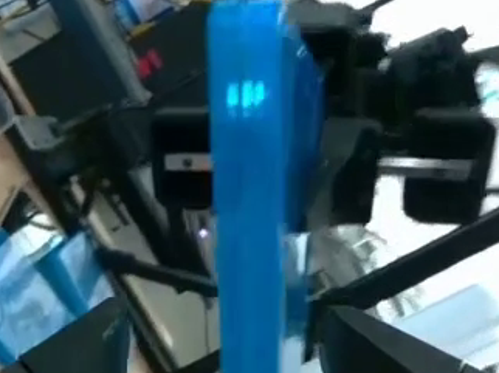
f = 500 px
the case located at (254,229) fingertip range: 2.6 centimetres
